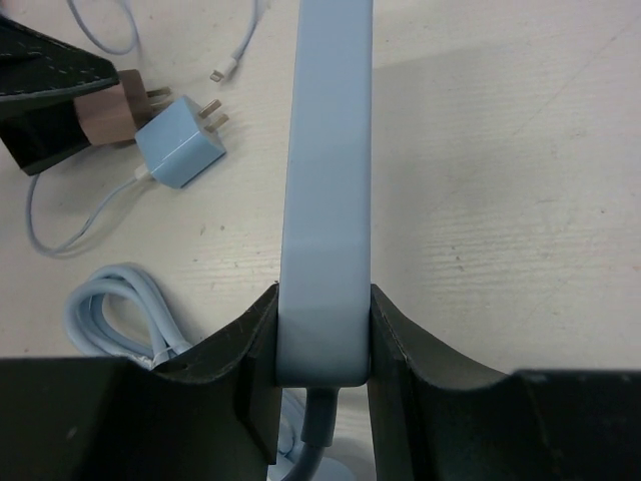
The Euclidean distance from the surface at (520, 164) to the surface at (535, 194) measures 1.7 cm.
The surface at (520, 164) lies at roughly 19.1 cm from the camera.
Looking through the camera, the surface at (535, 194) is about 18.6 cm away.
